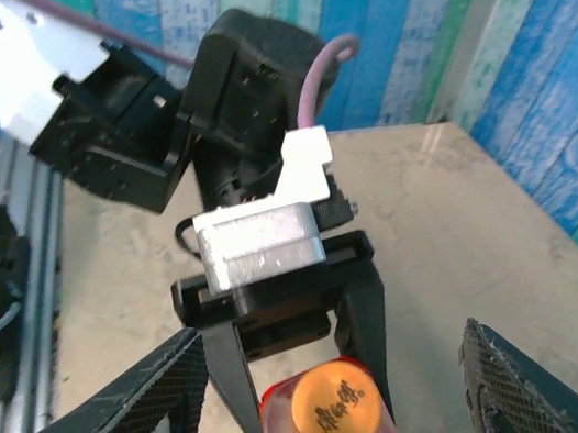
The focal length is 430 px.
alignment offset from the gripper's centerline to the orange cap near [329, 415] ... left 1 millimetre and down 45 millimetres
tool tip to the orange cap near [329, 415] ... 48 millimetres
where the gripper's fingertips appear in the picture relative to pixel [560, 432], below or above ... above
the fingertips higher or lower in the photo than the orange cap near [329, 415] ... higher
